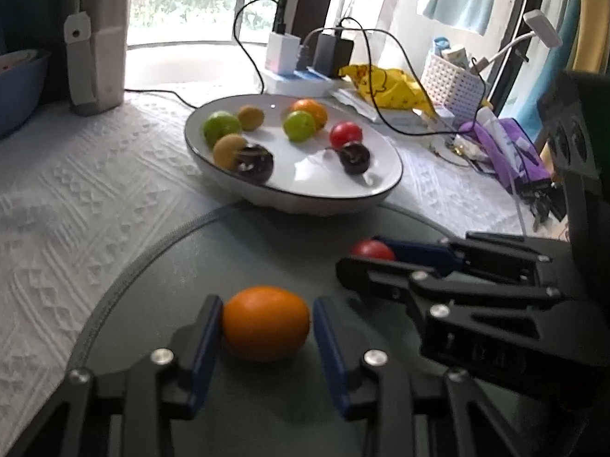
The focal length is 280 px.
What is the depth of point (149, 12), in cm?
119.2
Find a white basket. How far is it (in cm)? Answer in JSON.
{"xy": [452, 84], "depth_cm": 34.1}
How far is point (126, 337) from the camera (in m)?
0.116
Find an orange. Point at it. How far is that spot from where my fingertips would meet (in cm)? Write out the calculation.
Where the fingertips would meet: pixel (265, 307), depth: about 13.1 cm
Orange: pixel (265, 323), depth: about 10.3 cm
Forward = object depth - fingertip depth = 10.3 - 13.1 = -2.8 cm
Right of the fingertips: about 0.0 cm
Down from the fingertips: about -0.1 cm
Distance = sqrt(forward^2 + right^2 + down^2) = sqrt((-2.8)^2 + 0.0^2 + (-0.1)^2) = 2.8 cm
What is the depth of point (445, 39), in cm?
33.4
